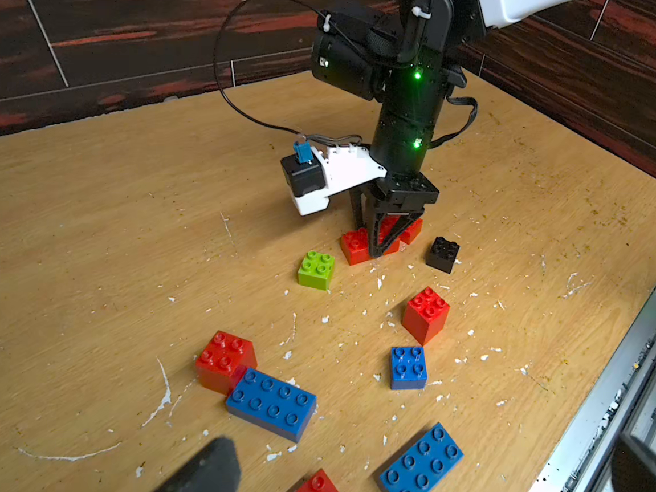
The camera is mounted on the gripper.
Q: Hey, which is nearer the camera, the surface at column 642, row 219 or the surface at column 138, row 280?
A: The surface at column 138, row 280
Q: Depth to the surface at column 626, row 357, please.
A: 36.8 cm
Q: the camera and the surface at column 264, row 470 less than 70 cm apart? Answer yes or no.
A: Yes
